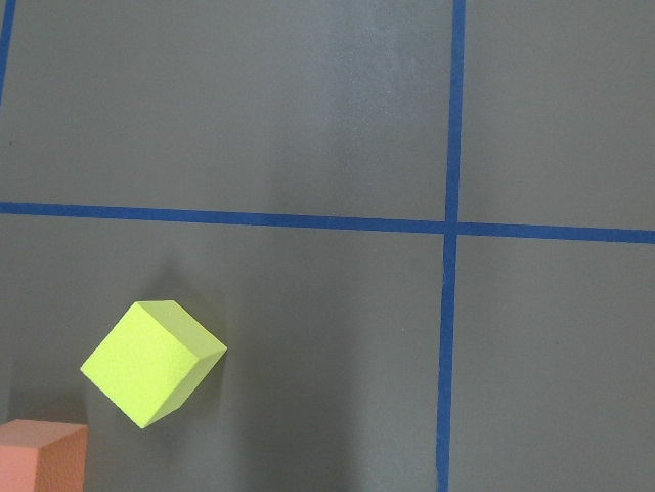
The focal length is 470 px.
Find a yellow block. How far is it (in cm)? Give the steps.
Pixel: (154, 362)
Edges: (114, 403), (191, 316)
Apparent size = sqrt((191 - 114)^2 + (403 - 316)^2) = 116 px
Physical size ≈ 8.1 cm
Depth = focal length * physical size / apparent size = 470 * 8.1 / 116 = 32.8 cm
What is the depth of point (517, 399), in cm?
35.4
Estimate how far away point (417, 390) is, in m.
0.36
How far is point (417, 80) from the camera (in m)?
0.39
